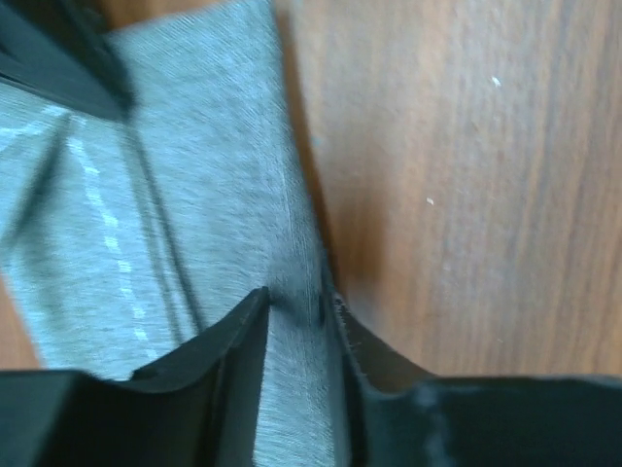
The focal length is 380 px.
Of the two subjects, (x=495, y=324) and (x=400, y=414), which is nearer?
(x=400, y=414)

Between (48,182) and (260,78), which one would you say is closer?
(260,78)

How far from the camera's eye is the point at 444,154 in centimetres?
14.5

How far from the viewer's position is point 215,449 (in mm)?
67

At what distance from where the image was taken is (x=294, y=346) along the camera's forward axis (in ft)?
0.578

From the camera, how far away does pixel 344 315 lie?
11.4 cm

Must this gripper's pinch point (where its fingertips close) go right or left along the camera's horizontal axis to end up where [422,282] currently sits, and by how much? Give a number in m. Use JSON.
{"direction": "right", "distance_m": 0.052}

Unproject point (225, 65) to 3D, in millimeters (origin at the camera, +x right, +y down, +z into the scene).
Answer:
(-36, -67, 148)

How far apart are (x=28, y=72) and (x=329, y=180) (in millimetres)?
116

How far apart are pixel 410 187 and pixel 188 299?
114mm

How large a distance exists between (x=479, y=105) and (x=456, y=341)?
0.097 meters

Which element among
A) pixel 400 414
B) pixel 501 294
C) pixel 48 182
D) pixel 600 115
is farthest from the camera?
pixel 48 182

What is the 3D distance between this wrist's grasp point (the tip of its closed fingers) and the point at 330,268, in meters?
0.024

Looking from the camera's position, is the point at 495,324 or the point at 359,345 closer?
the point at 359,345

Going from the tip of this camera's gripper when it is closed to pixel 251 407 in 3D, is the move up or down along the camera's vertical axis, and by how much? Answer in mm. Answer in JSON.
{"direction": "down", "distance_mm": 23}

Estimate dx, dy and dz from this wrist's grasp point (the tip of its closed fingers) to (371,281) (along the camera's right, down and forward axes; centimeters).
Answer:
(3.2, -0.5, 1.5)

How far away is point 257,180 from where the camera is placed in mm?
161

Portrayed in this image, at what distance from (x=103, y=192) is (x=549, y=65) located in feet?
0.616

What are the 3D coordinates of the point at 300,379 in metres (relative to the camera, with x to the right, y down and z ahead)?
(-0.008, 0.068, 0.179)

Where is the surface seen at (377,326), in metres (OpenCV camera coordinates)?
(0.027, 0.040, 0.168)

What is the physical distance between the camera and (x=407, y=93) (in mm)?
142

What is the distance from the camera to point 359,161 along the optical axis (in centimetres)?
15.2

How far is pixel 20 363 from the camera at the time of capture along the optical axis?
0.706 ft

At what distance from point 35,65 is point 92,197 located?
0.059m

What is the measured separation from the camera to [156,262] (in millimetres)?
177

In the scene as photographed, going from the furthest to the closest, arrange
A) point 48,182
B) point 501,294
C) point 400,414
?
point 48,182
point 501,294
point 400,414

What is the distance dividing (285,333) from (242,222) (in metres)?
0.055
